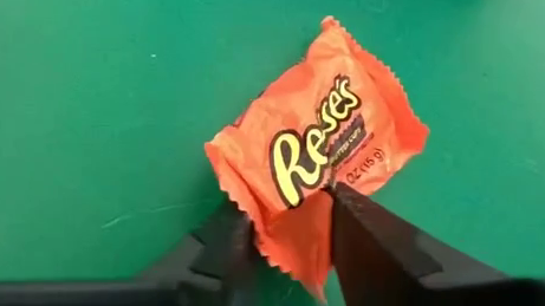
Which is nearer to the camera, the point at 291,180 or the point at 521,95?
the point at 291,180

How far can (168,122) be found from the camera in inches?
4.47

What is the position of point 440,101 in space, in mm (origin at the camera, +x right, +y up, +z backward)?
(61, 19, -144)

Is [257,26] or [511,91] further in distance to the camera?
[511,91]

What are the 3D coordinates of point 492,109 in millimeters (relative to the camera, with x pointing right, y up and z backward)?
(83, 17, -149)

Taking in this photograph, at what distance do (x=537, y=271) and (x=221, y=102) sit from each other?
0.117m

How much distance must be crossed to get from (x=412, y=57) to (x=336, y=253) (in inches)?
3.41

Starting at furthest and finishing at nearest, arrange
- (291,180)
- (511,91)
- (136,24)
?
1. (511,91)
2. (136,24)
3. (291,180)

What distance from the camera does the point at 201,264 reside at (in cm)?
6.3

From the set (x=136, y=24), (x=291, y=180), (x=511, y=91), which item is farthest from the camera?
(x=511, y=91)

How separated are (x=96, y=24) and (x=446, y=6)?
5.35 inches

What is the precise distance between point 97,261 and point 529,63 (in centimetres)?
17.7

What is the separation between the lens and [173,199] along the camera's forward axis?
0.107 meters

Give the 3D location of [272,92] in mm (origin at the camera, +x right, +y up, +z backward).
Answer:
(0, 17, -105)

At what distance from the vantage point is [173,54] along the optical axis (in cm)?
12.1

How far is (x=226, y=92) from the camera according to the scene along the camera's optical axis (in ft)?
0.399

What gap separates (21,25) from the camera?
0.362 ft

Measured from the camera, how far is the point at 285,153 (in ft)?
0.321

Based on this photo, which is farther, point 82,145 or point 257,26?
point 257,26

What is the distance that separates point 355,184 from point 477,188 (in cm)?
5.4

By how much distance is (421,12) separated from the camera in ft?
0.510

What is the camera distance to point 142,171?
10.7 cm

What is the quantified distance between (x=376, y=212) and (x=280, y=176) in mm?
24
